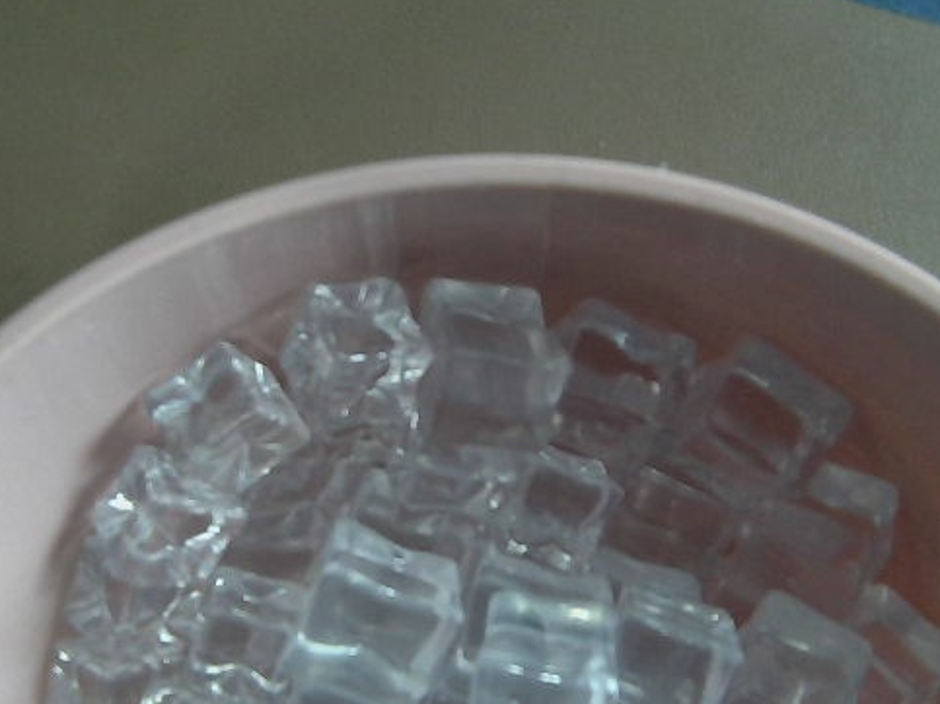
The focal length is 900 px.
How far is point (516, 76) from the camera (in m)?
0.198
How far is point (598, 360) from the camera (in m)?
0.155
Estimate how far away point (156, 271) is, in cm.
11.1
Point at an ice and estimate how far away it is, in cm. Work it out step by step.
Location: (224, 415)
Endpoints: (188, 367), (263, 474)
Apparent size = √((263 − 188)² + (474 − 367)²) = 131 px
True size ≈ 2.3 cm
Distance = focal length × true size ÷ apparent size = 900 × 2.3 ÷ 131 = 15.8 cm
